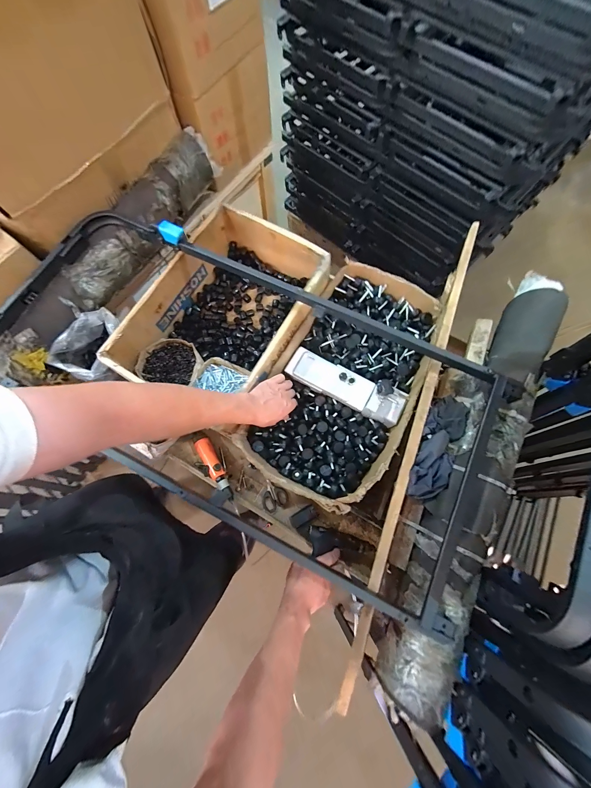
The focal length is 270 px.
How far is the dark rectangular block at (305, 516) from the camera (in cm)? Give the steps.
Edges: (291, 525), (315, 509)
True span ≈ 7.8 cm
Apparent span = √((315 − 291)² + (525 − 509)²) = 29 px
Distance from the camera = focal length × true span / apparent span = 270 × 7.8 / 29 = 72.6 cm
